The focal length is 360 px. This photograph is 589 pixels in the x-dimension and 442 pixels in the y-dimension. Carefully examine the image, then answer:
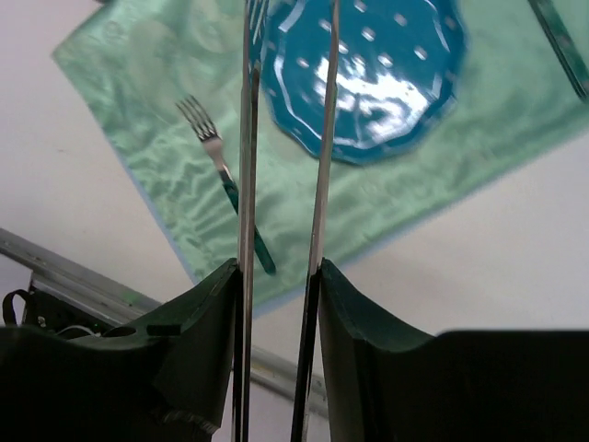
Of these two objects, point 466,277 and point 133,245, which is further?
point 133,245

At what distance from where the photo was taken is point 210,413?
0.308 feet

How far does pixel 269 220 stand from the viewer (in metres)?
0.404

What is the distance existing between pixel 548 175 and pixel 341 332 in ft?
1.185

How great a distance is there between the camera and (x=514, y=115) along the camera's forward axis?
13.21 inches

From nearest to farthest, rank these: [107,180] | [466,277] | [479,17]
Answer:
1. [479,17]
2. [466,277]
3. [107,180]

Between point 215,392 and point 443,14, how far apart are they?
0.366 metres

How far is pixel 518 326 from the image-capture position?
37.3 centimetres

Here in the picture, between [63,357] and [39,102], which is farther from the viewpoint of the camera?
[39,102]

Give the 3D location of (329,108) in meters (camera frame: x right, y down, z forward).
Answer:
(0.034, -0.118, 0.359)

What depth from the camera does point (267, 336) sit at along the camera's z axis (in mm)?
433

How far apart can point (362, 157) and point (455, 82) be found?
0.110 meters

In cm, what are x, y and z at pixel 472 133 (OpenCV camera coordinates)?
(17.1, -9.0, 34.5)

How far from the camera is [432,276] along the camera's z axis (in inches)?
15.07

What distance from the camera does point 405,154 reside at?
0.362 meters

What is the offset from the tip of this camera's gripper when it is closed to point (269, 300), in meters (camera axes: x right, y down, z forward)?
(-0.024, 0.070, 0.273)

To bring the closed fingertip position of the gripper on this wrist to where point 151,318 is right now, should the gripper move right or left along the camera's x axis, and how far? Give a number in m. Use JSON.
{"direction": "left", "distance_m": 0.028}

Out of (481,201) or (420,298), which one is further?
(420,298)

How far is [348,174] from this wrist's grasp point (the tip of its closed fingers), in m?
0.247

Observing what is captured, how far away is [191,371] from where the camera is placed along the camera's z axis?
77mm

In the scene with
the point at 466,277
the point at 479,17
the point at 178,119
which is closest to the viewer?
the point at 479,17

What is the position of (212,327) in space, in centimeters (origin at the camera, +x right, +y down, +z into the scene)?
(-2.2, 2.7, 9.5)

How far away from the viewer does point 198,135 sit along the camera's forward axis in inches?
15.85

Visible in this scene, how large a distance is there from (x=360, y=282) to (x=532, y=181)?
197 mm

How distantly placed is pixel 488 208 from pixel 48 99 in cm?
52.2

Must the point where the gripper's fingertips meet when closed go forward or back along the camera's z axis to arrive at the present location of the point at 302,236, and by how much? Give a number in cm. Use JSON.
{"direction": "forward", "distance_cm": 25.0}

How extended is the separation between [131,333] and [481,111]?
1.201ft
